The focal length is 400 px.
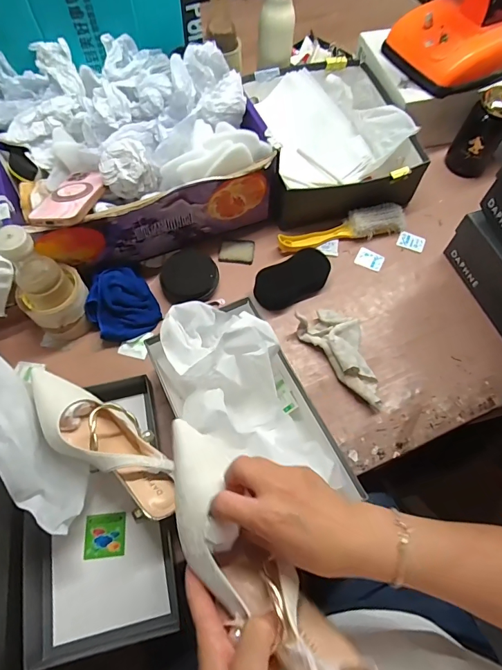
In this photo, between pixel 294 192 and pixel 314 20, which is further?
pixel 314 20

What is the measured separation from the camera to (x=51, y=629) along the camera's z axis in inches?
17.94

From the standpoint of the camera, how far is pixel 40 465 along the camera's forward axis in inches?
18.27

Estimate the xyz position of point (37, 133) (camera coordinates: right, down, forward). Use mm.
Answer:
(-320, -302, 598)

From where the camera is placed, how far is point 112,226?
57.5 cm

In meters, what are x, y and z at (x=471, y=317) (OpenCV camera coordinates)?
(0.359, -0.029, 0.647)

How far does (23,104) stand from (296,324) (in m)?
0.534

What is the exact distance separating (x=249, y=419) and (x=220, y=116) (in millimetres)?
447

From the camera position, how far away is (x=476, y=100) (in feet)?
2.251

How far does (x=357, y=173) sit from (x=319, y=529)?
0.637 m

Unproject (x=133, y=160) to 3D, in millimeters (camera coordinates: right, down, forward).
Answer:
(-168, -249, 567)

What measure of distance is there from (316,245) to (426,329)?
0.233 meters

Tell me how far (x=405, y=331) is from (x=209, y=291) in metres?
0.316

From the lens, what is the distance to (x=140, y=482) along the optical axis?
465 millimetres

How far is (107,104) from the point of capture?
568 millimetres

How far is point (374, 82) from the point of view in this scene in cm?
76.9

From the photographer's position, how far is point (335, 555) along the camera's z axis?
0.309 m

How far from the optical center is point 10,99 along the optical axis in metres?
0.621

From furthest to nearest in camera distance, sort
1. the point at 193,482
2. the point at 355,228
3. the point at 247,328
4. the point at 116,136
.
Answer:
the point at 355,228, the point at 116,136, the point at 247,328, the point at 193,482

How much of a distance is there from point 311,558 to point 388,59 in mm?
838

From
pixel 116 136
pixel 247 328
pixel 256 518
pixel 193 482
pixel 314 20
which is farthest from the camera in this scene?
pixel 314 20

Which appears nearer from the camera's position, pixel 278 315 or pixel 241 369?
pixel 241 369

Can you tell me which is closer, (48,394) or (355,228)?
(48,394)
